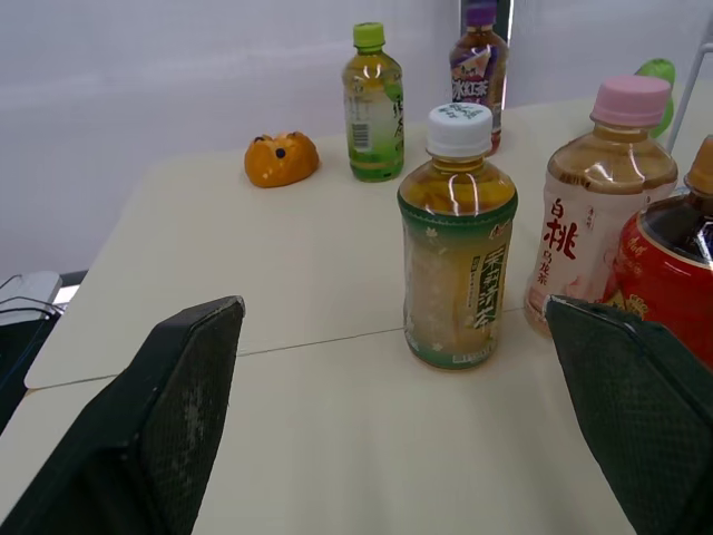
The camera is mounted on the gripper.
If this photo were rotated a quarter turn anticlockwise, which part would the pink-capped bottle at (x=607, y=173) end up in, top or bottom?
Top

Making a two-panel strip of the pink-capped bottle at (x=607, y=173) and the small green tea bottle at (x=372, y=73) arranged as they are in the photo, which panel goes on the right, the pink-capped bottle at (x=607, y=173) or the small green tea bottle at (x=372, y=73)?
The pink-capped bottle

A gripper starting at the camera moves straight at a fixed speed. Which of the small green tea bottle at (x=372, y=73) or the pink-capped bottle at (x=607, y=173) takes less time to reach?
The pink-capped bottle

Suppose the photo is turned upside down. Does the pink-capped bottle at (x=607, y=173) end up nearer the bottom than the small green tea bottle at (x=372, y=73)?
No

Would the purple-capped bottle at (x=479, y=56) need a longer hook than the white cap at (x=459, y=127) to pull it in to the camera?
Yes

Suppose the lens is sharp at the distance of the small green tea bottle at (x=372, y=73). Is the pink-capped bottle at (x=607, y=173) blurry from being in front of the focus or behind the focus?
In front of the focus

